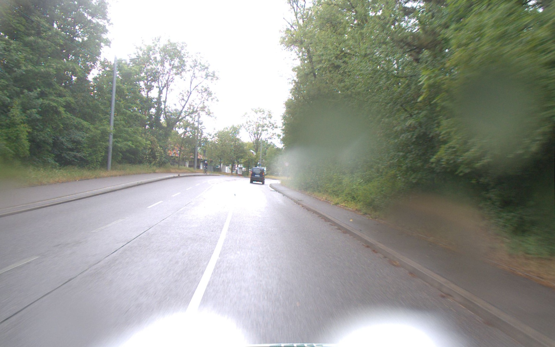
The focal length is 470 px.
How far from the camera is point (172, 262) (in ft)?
24.5

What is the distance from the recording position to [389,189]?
1492cm

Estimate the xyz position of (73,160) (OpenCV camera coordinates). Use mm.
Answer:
(-13882, -644, 31048)

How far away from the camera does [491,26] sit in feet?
17.8

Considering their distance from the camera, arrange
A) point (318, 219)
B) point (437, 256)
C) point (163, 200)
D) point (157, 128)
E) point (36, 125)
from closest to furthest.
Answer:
point (437, 256) → point (318, 219) → point (163, 200) → point (36, 125) → point (157, 128)

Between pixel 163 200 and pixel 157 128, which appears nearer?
pixel 163 200

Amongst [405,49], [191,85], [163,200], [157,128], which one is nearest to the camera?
[405,49]

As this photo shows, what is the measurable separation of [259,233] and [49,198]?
967 cm

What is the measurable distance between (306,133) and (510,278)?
116 ft

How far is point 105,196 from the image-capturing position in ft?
64.8

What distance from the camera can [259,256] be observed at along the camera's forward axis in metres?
8.22

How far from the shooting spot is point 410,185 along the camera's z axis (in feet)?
44.0

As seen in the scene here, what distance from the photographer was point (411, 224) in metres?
12.0

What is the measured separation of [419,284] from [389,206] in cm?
823

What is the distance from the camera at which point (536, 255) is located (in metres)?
6.97

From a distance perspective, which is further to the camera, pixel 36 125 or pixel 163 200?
pixel 36 125

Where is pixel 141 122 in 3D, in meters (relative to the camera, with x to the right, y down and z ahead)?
(-16.23, -5.30, 53.86)

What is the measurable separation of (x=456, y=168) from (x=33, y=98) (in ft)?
74.1

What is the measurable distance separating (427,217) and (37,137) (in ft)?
70.3

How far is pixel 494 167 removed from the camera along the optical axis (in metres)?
9.83

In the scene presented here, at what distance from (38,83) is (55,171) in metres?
4.91

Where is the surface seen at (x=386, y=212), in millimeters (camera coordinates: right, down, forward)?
(3209, 1238, 14354)
